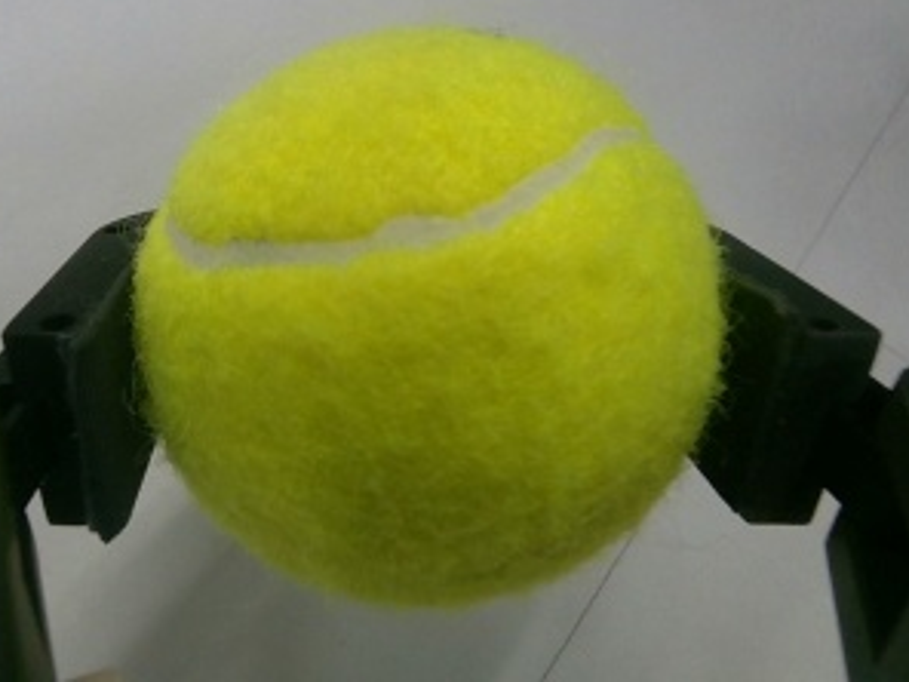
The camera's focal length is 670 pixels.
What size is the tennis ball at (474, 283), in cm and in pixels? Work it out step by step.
True size ≈ 6.6 cm
Opposite edges: (191, 490), (658, 150)
Size in pixels = √((658 − 191)² + (490 − 150)²) = 578 px
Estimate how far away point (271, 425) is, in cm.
6.9
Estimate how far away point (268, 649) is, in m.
0.13
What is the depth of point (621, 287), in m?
0.07
